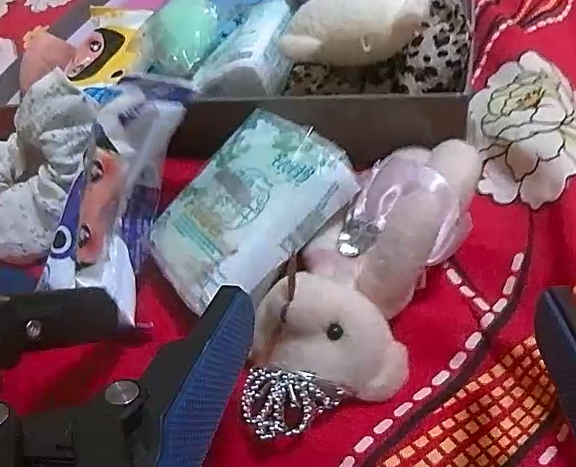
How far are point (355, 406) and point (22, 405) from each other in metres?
0.14

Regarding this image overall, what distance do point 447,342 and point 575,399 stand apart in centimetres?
7.4

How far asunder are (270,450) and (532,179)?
137mm

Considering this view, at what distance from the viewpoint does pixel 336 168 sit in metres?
0.17

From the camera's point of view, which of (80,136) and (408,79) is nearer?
(408,79)

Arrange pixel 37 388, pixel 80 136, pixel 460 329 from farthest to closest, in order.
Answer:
pixel 80 136
pixel 37 388
pixel 460 329

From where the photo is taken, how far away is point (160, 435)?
76 mm

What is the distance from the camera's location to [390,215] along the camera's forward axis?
0.15 meters

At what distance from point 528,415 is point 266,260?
0.10 meters

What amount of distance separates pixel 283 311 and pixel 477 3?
0.24 m

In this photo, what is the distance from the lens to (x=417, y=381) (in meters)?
0.15

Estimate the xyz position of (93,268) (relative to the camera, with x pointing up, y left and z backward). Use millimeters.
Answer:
(-15, 75, -177)

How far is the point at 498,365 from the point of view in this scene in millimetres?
145

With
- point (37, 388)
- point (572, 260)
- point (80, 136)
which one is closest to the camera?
point (572, 260)

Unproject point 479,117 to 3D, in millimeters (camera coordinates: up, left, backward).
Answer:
(52, -87, -205)

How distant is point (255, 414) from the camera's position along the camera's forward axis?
0.465ft

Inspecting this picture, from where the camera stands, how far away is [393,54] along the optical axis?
0.18 meters

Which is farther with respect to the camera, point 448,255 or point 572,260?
point 448,255

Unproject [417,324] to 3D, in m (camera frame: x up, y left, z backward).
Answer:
(-0.032, -0.044, -0.164)

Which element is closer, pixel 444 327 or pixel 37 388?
pixel 444 327

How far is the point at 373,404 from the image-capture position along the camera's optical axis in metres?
0.15

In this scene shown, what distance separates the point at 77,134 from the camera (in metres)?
0.21

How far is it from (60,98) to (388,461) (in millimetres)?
198
